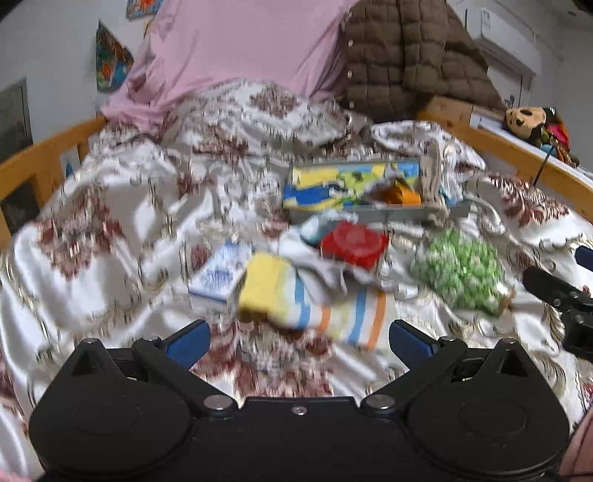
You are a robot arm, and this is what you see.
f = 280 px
patterned satin quilt position in the image = column 122, row 208
tray in view = Yes
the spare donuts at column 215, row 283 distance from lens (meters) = Not in this picture
can see the white box = Yes
